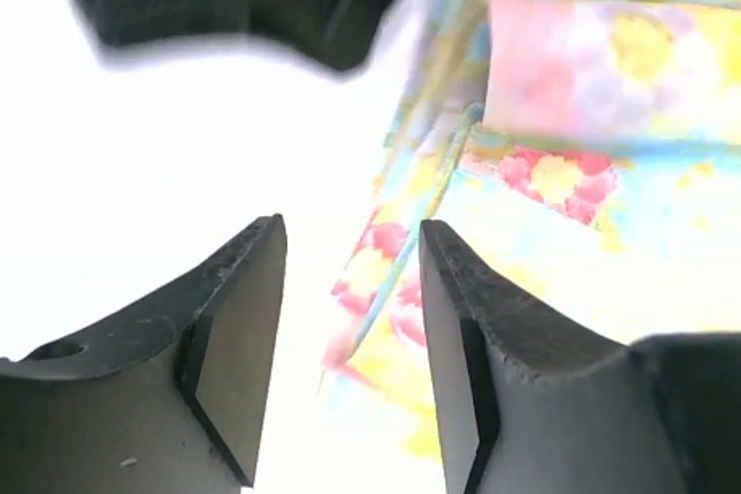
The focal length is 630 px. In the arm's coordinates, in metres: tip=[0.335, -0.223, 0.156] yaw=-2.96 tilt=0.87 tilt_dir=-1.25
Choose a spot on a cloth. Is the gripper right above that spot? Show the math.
Cloth: at (654, 150)
Spot straight below the gripper: (410, 186)
Gap right in the image ≈ 0.103 m
Gap up in the image ≈ 0.016 m
Image right, in the arm's axes = (cos(yaw), sin(yaw)) = (cos(-2.96), sin(-2.96)) = (-0.984, -0.181)
Image up, in the arm's axes = (-sin(yaw), cos(yaw)) = (0.181, -0.984)
Move = gap right · image right + gap up · image up = 0.103 · (-0.984, -0.181) + 0.016 · (0.181, -0.984) = (-0.098, -0.034) m
Goal = tip + move = (0.335, -0.223) + (-0.098, -0.034) = (0.237, -0.257) m
Length of the move = √((-0.098)² + (-0.034)²) = 0.104 m
Lined up (within 0.02 m)? 0.104 ≥ 0.02, so no
